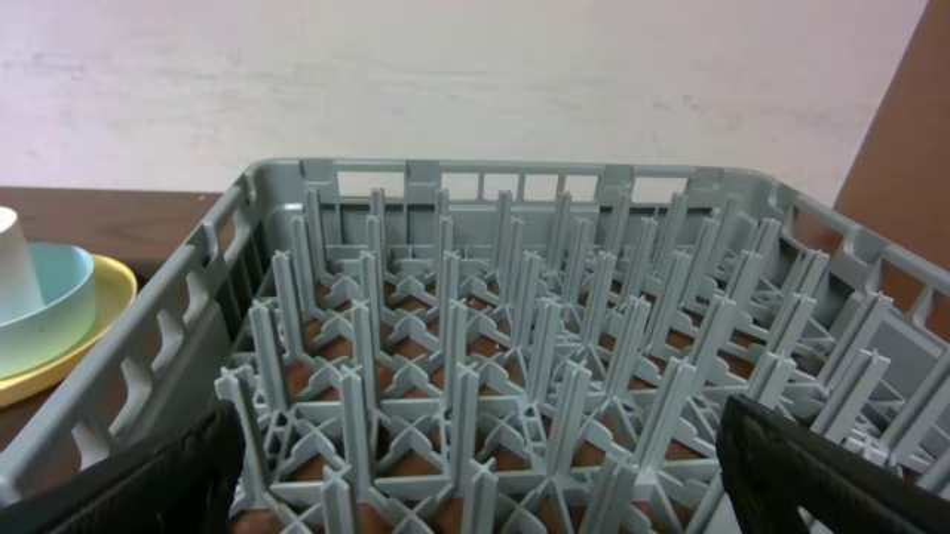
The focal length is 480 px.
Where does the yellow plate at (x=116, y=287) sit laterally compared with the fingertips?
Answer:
28.8 cm left.
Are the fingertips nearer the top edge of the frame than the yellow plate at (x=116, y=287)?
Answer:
No.
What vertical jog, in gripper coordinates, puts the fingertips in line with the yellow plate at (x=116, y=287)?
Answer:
10.5 cm down.
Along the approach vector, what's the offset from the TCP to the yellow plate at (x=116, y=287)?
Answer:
27.0 cm.
